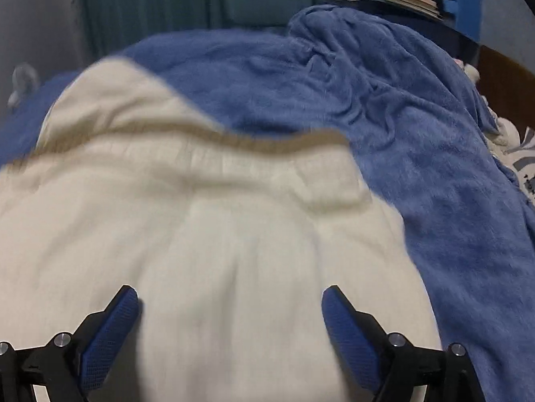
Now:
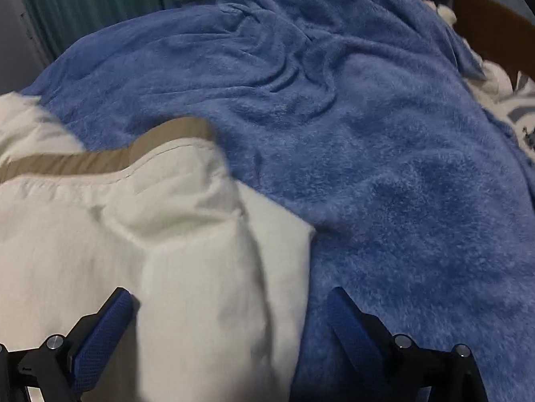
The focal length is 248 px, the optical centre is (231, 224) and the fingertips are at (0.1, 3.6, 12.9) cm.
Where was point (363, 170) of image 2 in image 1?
[422, 189]
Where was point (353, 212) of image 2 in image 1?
[422, 212]
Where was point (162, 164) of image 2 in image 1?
[326, 160]
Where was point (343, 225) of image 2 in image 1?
[417, 219]
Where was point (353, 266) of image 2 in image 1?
[421, 247]
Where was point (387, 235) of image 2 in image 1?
[441, 229]
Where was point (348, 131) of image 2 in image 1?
[411, 163]
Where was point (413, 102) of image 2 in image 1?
[452, 148]
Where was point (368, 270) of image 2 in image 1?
[430, 249]
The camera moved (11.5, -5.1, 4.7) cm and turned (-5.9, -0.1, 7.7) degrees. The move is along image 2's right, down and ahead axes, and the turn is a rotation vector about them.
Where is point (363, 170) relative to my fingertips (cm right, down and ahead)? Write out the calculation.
Match in image 1: (422, 189)
Lens distortion: too large to triangulate
Estimated depth: about 17.2 cm
Right of the camera: about 10.4 cm
Down from the camera: about -4.2 cm
From the fingertips = (right, down, depth) - fingertips = (10.4, -4.2, 17.2) - (0.1, 3.6, 12.9) = (10.3, -7.8, 4.3) cm
Is that point where the fingertips would close? no
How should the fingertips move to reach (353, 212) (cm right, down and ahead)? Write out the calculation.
Match in image 1: (422, 212)
Lens distortion: too large to triangulate
Estimated depth: about 15.4 cm
Right of the camera: about 8.3 cm
Down from the camera: about -0.8 cm
From the fingertips = (right, down, depth) - fingertips = (8.3, -0.8, 15.4) - (0.1, 3.6, 12.9) = (8.2, -4.4, 2.5) cm
Is that point where the fingertips would close? no
